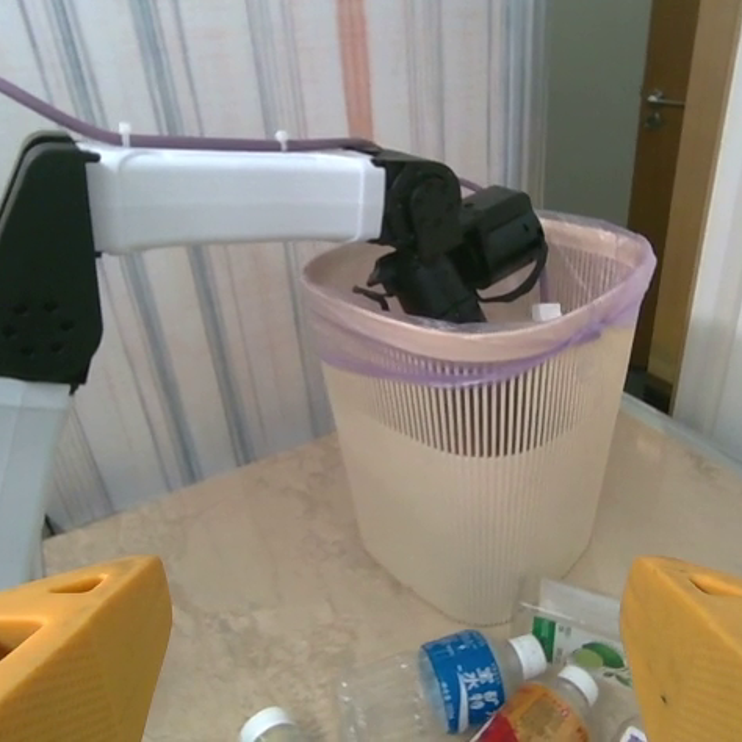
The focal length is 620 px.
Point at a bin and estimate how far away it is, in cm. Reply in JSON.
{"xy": [476, 428], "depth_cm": 43.1}
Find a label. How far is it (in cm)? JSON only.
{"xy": [468, 678], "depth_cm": 44.1}
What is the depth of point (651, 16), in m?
1.896
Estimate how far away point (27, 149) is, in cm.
31.6
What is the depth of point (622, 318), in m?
0.442
